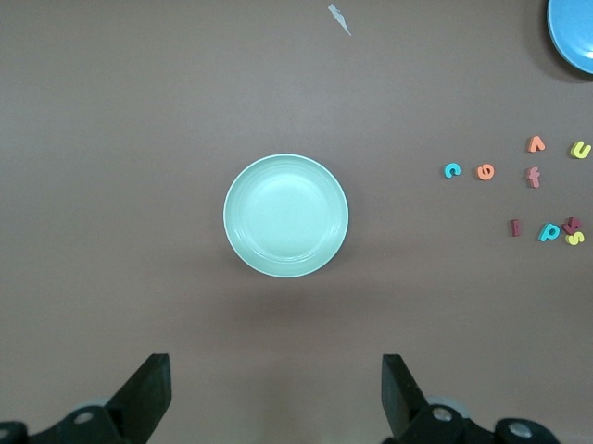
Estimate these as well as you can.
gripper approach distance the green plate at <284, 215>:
0.43 m
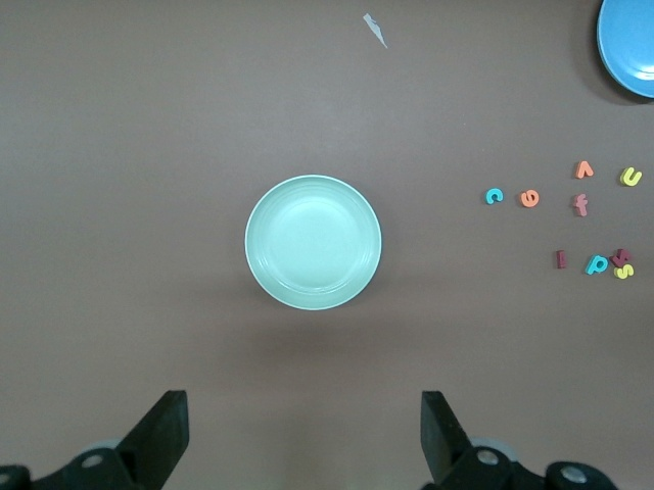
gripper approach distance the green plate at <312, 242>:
0.43 m
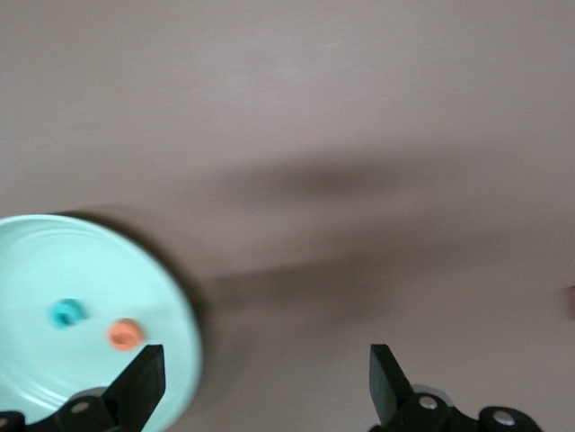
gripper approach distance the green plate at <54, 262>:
0.10 m
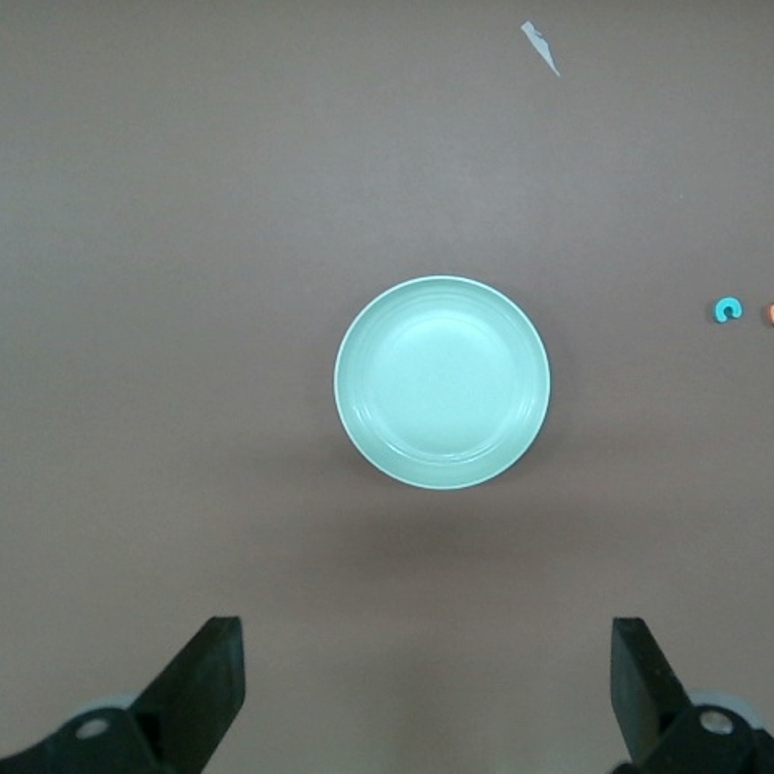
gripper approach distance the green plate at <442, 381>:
0.43 m
